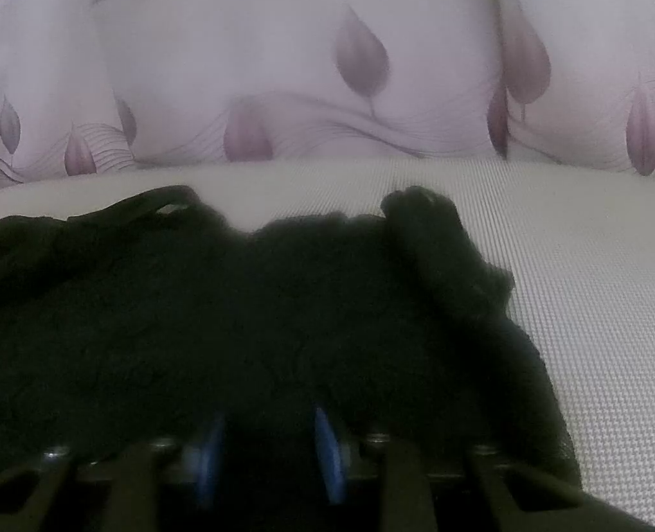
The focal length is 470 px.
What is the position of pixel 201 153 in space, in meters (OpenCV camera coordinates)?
(-0.143, -0.132, 0.536)

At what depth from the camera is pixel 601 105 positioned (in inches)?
15.28

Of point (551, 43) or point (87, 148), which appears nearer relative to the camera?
point (551, 43)

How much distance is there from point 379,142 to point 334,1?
15.4 centimetres

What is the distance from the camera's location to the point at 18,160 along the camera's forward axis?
0.609 metres

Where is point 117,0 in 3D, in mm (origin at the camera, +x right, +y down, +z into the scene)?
(-217, -296, 431)

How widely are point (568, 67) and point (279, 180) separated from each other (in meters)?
0.293

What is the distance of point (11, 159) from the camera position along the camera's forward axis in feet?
1.998

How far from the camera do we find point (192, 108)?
50.7 centimetres

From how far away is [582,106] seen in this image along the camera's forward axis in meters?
0.392

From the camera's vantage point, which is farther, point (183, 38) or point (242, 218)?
point (183, 38)

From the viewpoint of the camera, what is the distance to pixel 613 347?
0.679ft

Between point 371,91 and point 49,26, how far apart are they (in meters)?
0.417

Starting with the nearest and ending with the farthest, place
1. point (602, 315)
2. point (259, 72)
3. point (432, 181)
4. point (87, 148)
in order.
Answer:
point (602, 315), point (432, 181), point (259, 72), point (87, 148)

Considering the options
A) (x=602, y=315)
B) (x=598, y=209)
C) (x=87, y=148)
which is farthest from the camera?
(x=87, y=148)

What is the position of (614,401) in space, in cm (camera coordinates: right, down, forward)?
(12.6, 5.5, 17.6)

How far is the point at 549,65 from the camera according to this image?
37.3cm

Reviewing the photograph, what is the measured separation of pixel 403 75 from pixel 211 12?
0.681 feet

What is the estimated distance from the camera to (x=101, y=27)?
1.487 feet

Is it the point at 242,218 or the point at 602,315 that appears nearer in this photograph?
the point at 602,315

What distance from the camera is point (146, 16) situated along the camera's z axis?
447 millimetres

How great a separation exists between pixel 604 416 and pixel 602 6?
0.369 metres

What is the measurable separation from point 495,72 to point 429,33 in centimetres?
7.3
